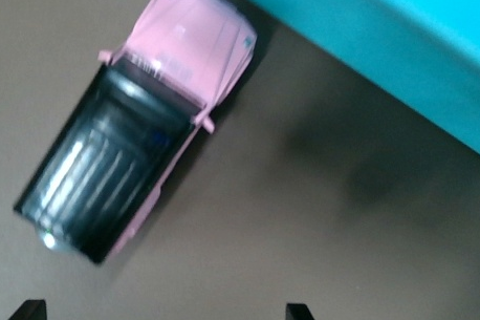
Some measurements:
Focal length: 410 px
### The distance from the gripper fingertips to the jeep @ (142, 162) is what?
6.9 centimeters in a straight line.

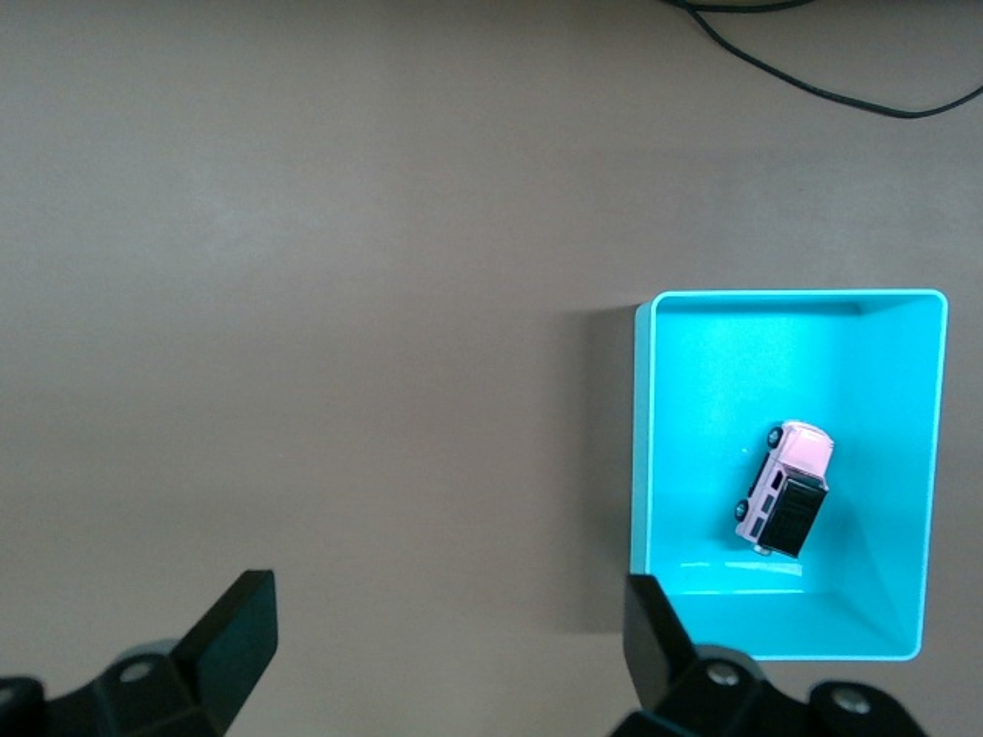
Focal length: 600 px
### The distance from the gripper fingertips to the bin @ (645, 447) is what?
32.6 centimeters in a straight line.

